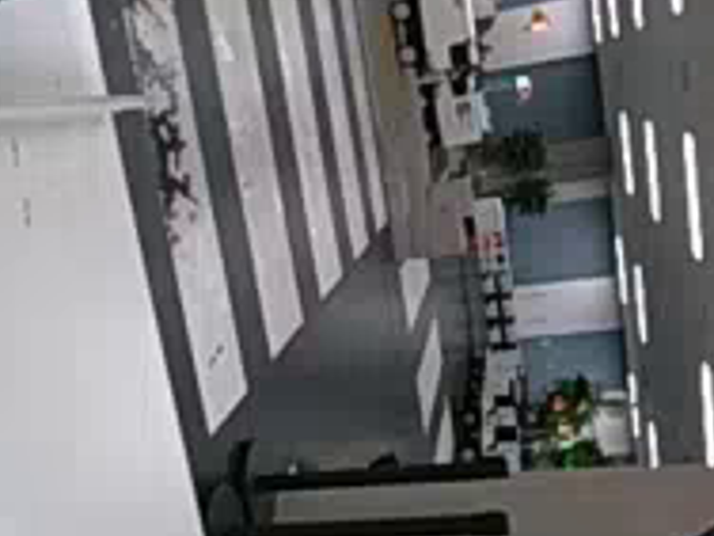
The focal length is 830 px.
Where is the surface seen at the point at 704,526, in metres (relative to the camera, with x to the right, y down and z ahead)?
(1.054, 0.794, 2.615)

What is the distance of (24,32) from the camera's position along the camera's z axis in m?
0.505

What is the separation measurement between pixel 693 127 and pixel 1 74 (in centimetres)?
839.4

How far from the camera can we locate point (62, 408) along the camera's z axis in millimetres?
497

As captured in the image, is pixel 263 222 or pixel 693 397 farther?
pixel 693 397

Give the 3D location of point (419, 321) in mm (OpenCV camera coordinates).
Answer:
(550, 494, 7697)

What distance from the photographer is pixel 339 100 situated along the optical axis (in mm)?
5229

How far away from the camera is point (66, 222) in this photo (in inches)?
20.65

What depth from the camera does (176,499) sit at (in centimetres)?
63.3

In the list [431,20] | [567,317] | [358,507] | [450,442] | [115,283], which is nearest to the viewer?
[115,283]

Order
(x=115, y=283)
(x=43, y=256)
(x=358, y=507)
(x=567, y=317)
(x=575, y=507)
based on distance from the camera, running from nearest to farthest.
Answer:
(x=43, y=256), (x=115, y=283), (x=575, y=507), (x=358, y=507), (x=567, y=317)

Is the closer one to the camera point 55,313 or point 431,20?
point 55,313

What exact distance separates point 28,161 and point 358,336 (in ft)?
14.944

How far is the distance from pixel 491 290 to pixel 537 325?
0.876 m

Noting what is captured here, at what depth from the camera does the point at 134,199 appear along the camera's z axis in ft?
7.472

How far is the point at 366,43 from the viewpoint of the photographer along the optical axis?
654.1 centimetres

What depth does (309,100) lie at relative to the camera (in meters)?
4.464

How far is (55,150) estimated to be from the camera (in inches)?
20.50

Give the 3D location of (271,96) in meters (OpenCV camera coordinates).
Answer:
(-0.401, -0.781, 3.764)

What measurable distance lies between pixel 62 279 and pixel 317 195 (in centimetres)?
384.7

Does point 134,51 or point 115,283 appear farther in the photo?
point 134,51

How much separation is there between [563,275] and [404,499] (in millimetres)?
10526

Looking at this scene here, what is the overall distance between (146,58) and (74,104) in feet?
6.827
